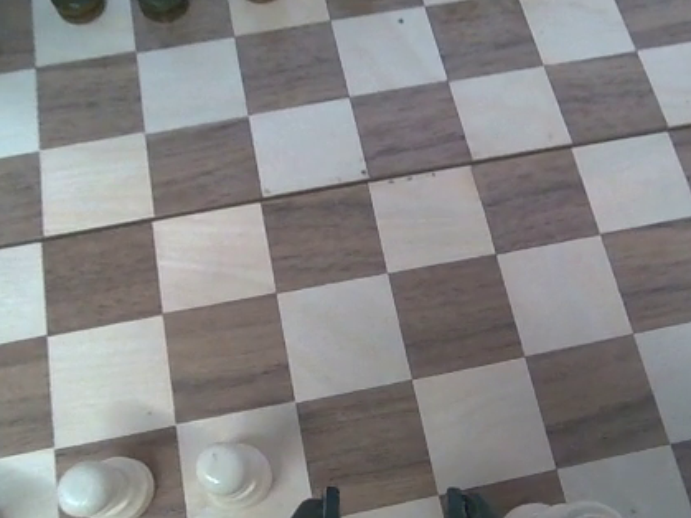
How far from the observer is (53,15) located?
0.696 feet

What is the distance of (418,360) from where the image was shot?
0.167 m

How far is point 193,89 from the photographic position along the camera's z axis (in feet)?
0.657

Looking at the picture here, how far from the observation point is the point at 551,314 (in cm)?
17.1

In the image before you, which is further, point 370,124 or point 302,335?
point 370,124

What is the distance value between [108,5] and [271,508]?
163mm

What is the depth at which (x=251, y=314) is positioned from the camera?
173 millimetres

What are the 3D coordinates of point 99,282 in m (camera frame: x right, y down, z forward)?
(-0.066, 0.007, 0.177)

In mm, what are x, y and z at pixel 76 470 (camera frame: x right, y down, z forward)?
(-56, 44, 133)

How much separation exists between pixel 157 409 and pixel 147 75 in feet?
0.336

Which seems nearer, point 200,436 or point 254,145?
point 200,436

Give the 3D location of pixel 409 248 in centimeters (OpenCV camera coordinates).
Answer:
(1.8, -0.3, 17.9)

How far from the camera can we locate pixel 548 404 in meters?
0.162

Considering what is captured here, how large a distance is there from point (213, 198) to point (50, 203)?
0.046 m

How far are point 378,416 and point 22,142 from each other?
130 mm

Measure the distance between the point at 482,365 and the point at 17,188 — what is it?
0.139 m

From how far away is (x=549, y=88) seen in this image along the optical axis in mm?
198

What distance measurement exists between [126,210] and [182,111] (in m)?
0.035

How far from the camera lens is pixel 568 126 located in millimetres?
193

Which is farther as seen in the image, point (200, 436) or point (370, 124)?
point (370, 124)

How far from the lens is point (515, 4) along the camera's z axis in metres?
0.211
